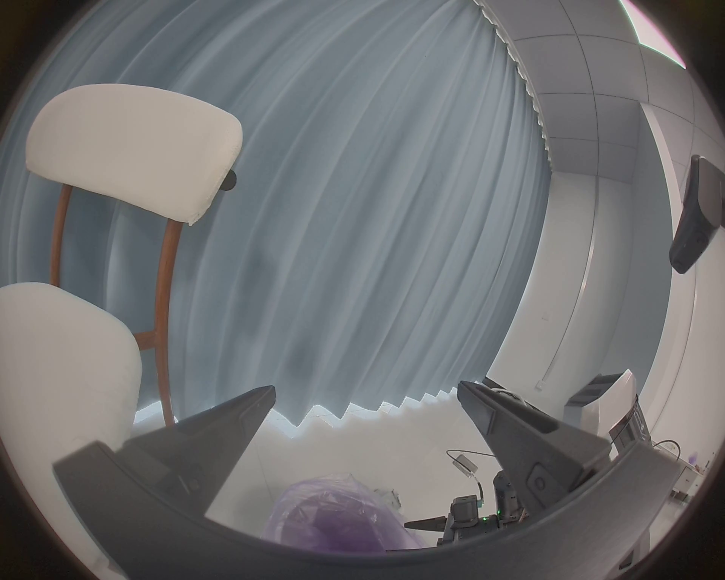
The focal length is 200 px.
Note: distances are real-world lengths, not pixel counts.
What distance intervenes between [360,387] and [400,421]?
31.8 cm

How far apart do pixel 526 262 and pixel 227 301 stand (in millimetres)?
2145

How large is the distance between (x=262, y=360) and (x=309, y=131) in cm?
59.9

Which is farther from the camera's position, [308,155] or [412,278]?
[412,278]

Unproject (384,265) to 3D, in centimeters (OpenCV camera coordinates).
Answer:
(7.9, -8.9, 71.1)

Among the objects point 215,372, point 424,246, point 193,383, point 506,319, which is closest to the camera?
point 193,383

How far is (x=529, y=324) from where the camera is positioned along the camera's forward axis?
1617 millimetres

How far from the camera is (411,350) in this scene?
2.875ft

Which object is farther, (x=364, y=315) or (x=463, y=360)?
(x=463, y=360)

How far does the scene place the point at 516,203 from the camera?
3.403 ft

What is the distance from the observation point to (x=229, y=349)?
18.61 inches

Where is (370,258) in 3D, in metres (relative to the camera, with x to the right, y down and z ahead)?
(0.024, -0.089, 0.558)

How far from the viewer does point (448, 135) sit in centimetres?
63.0

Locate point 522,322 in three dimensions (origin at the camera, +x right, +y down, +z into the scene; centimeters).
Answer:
(166.7, 34.2, 167.5)

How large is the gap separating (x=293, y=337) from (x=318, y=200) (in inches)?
16.52

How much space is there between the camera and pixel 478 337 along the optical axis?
1257mm

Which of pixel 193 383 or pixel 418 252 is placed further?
pixel 418 252

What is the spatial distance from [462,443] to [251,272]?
1258 millimetres

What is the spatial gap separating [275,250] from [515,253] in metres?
1.579

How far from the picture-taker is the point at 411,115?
500 millimetres

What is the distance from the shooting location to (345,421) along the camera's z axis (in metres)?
0.775

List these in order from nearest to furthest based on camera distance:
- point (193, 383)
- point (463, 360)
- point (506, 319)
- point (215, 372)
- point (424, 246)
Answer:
1. point (193, 383)
2. point (215, 372)
3. point (424, 246)
4. point (463, 360)
5. point (506, 319)

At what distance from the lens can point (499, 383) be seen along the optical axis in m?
1.687
